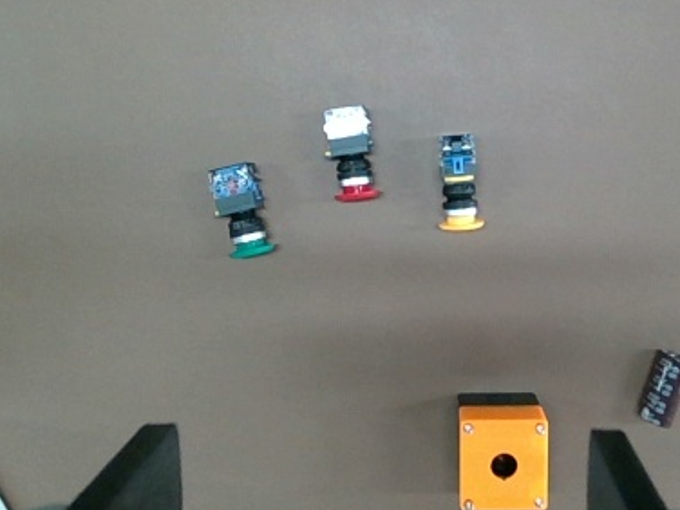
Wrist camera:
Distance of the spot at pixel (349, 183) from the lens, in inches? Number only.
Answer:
23.1
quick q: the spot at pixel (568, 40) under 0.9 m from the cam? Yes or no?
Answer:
Yes
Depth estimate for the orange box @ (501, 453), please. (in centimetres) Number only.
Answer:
57.6
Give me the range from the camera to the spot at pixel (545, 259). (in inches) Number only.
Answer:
23.8
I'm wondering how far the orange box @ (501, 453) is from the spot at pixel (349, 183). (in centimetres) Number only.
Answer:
25.4
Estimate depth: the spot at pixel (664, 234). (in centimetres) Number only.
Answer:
58.7
